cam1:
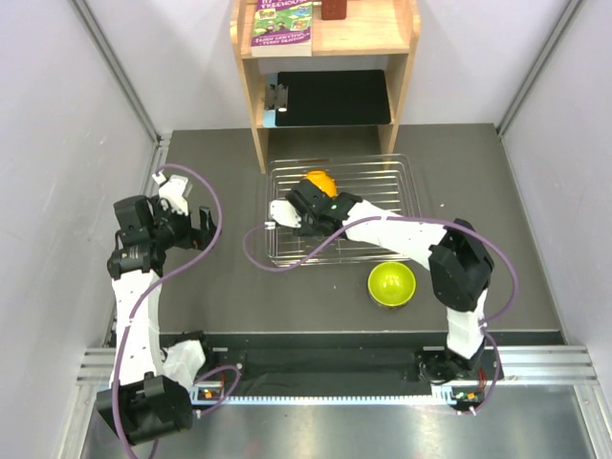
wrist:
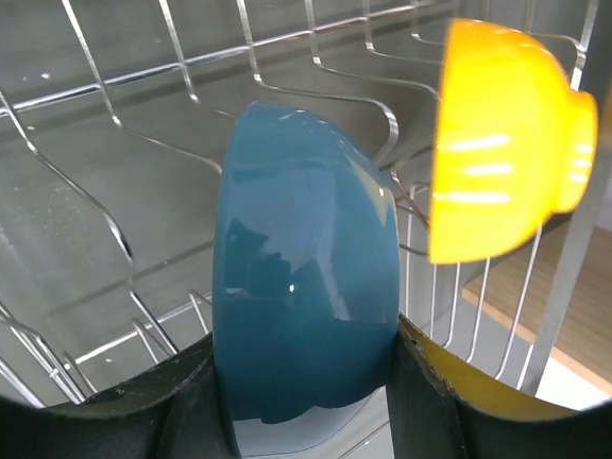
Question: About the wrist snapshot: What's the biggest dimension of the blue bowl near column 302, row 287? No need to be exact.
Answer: 9 cm

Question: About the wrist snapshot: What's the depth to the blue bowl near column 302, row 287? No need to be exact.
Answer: 9 cm

